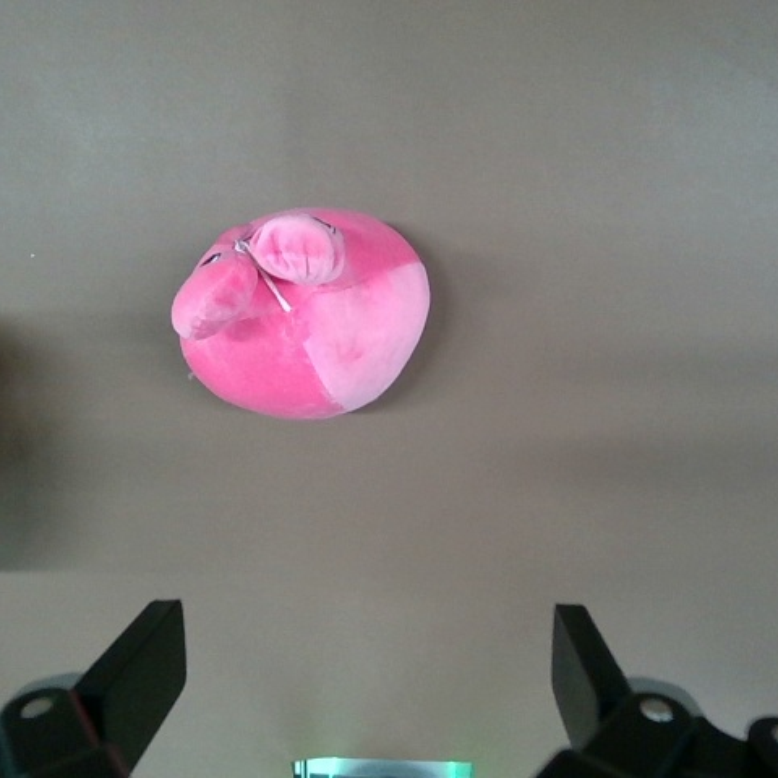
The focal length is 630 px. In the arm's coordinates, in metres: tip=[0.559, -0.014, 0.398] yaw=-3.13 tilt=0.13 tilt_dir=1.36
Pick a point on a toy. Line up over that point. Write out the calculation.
Toy: pixel (300, 316)
Where the gripper would land: (413, 351)
Offset right in the image ~ -0.067 m
Offset up in the image ~ 0.049 m
Image right, in the arm's axes = (cos(yaw), sin(yaw)) = (cos(-3.13), sin(-3.13)) = (-1.000, -0.012)
Image up, in the arm's axes = (-sin(yaw), cos(yaw)) = (0.012, -1.000)
Move = offset right * image right + offset up * image up = -0.067 * (-1.000, -0.012) + 0.049 * (0.012, -1.000) = (0.068, -0.048) m
Target = tip + move = (0.559, -0.014) + (0.068, -0.048) = (0.627, -0.062) m
Length of the move = sqrt(0.068**2 + (-0.048)**2) = 0.083 m
Lined up already (within 0.02 m)? 0.083 >= 0.02, so no
